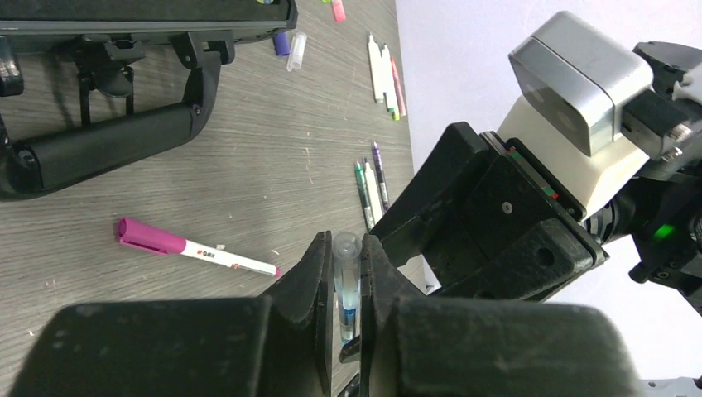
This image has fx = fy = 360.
camera-nearest of pixel (558, 84) and pixel (331, 52)	Pixel (558, 84).
pixel (607, 306) camera distance	0.619 meters.
pixel (191, 169) depth (from camera)	0.250 meters.
more distant: pixel (670, 234) or pixel (659, 308)	Pixel (659, 308).
camera-to-pixel (451, 74) distance	0.697 meters.
